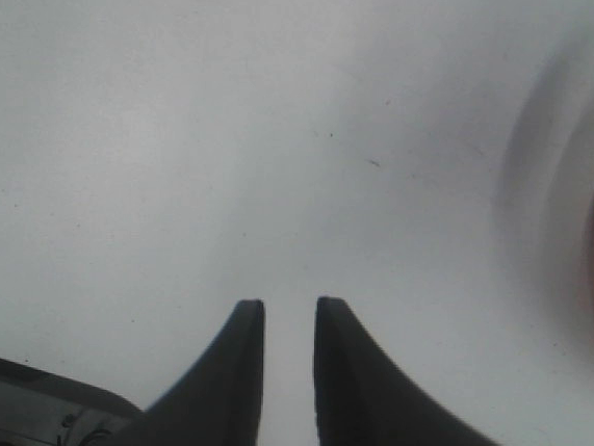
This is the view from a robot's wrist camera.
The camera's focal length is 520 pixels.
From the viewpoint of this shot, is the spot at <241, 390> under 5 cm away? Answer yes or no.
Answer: no
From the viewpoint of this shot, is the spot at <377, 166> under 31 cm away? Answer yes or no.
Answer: yes
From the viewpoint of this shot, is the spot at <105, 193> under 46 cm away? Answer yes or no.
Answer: yes
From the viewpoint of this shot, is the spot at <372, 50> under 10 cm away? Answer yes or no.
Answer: no
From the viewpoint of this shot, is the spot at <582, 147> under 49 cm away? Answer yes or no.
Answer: yes
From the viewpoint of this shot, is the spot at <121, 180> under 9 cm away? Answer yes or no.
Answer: no
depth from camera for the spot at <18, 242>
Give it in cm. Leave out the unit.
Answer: 22.7
